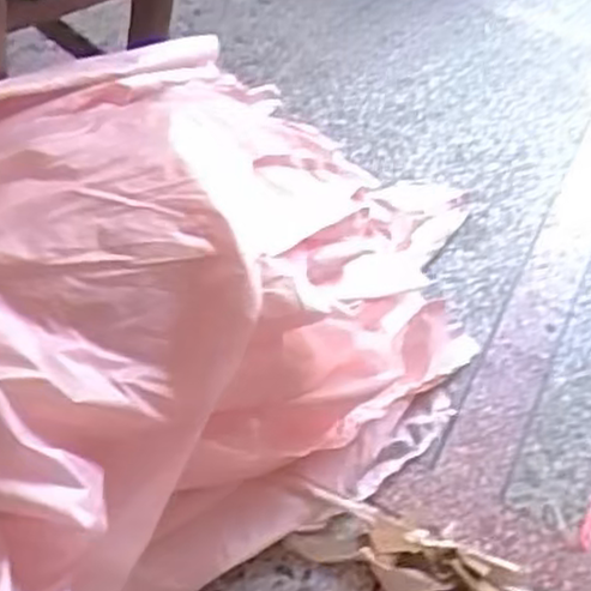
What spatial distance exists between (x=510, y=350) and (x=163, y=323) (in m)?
0.453

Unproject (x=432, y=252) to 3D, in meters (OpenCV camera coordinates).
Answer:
(0.153, -0.049, 1.011)

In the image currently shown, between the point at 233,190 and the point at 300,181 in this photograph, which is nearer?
the point at 233,190

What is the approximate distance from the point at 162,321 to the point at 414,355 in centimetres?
29.6

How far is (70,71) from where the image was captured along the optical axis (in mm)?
846

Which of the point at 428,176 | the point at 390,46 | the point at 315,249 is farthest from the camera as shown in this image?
the point at 390,46

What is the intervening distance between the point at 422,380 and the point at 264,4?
2.194 feet

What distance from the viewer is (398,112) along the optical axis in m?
1.179

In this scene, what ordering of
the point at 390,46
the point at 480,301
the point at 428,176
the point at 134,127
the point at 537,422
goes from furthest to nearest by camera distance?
the point at 390,46
the point at 428,176
the point at 480,301
the point at 537,422
the point at 134,127

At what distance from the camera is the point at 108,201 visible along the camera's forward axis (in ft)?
2.157

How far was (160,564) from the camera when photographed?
69.1 cm

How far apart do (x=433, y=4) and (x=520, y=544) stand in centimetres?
86.8

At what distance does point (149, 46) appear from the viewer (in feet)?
3.008

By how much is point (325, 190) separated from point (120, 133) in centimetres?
24.2

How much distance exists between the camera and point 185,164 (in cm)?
68.7

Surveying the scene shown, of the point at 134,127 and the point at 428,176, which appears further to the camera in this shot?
the point at 428,176

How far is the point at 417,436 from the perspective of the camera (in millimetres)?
865

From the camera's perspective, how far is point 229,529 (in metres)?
0.719

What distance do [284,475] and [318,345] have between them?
116mm

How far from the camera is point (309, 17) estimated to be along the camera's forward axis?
1.277 metres

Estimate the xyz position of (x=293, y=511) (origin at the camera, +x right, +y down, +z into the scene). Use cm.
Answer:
(-0.2, 18.7, 76.2)

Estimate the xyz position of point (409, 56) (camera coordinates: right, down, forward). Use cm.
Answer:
(15.8, -33.5, 125.6)
